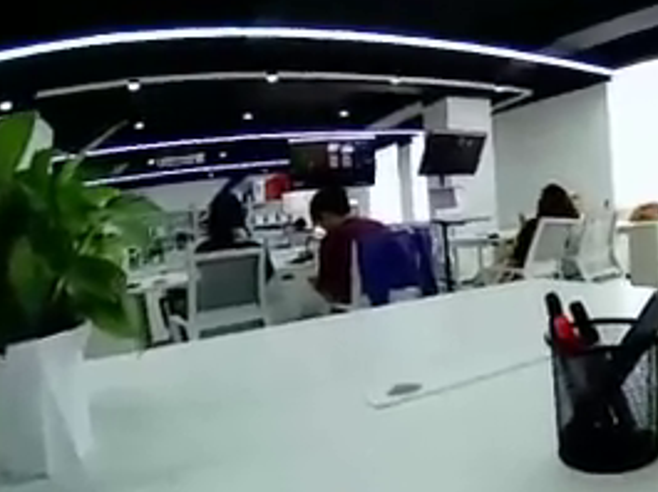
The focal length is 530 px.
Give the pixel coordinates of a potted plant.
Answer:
[6, 279]

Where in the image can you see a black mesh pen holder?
(607, 398)

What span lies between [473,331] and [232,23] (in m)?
3.721

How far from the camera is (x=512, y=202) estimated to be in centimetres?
558.2

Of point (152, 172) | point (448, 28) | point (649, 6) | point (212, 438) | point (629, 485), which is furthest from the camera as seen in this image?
point (152, 172)

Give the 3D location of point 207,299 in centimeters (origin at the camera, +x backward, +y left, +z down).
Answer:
(-273.6, 66.4, 26.1)

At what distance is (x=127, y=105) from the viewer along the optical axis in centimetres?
593.6

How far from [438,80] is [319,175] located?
98.23 inches

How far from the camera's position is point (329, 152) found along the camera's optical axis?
3668 mm

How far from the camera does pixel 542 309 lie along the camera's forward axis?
0.898 m

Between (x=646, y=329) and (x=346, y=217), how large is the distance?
8.524 ft

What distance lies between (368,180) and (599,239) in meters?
1.673

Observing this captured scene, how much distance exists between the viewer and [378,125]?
5.968 metres

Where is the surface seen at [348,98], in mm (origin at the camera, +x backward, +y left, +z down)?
(-6091, -153, -1724)

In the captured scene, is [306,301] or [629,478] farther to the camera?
[306,301]

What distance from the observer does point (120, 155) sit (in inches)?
250.87

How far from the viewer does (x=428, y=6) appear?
13.584 feet

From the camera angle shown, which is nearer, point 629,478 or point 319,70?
point 629,478

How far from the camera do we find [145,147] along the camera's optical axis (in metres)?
6.341
